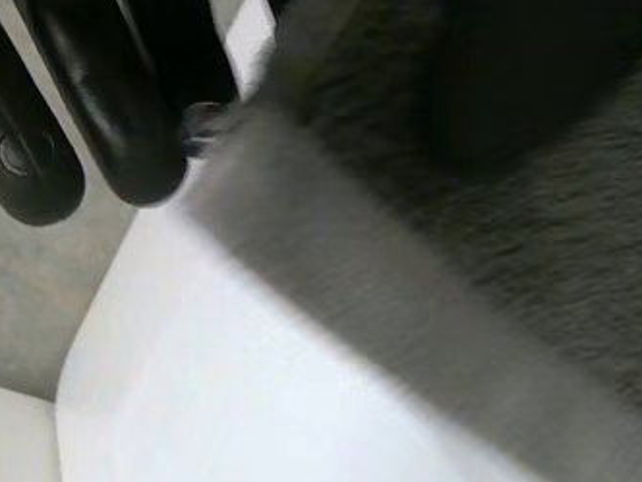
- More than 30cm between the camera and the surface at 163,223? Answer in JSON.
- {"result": true}
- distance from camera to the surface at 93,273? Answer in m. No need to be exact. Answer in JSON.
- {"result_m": 0.60}
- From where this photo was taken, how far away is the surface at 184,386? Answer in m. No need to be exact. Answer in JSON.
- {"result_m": 0.38}
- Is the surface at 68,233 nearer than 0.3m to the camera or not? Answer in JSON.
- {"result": false}
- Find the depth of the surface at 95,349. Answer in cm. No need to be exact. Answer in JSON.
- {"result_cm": 55}
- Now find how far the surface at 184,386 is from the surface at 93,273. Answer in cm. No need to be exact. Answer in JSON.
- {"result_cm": 24}
